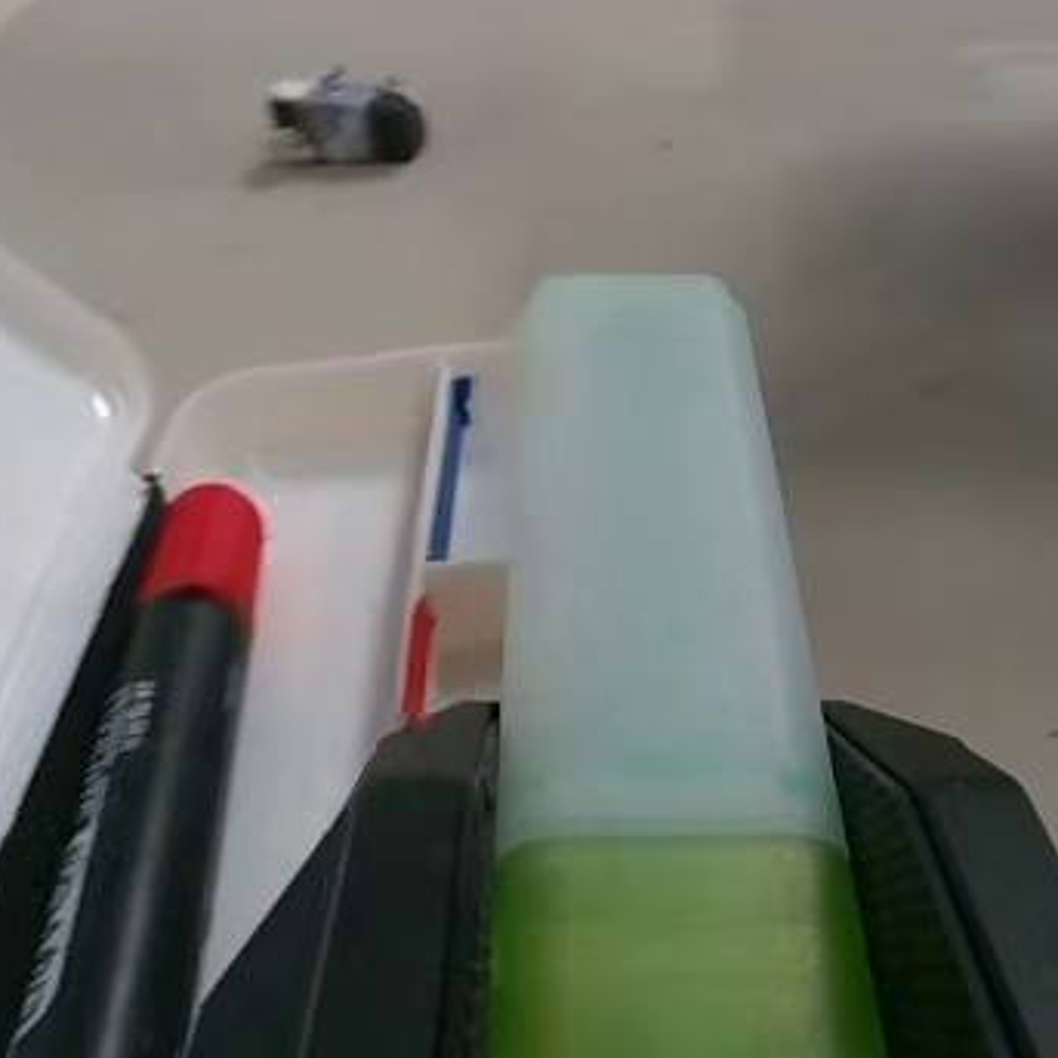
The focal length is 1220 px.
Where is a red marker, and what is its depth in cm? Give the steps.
Position in the image: (112, 1000)
Edges: (56, 882), (205, 922)
Apparent span = √((205 - 56)² + (922 - 882)²) = 154 px
Actual span ≈ 2.0 cm
Distance from the camera = focal length × actual span / apparent span = 1220 × 2.0 / 154 = 15.8 cm
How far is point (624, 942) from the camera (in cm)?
7.7
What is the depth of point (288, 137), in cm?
35.6
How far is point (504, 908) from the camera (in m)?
0.081
